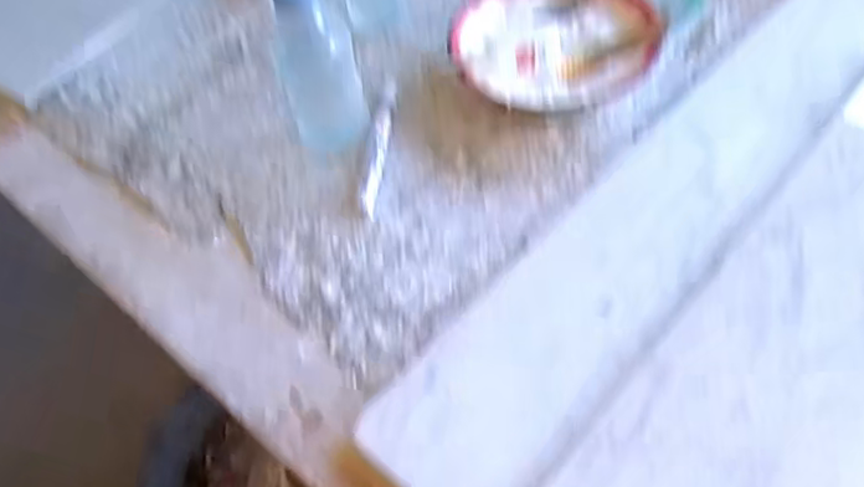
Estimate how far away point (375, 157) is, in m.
0.68
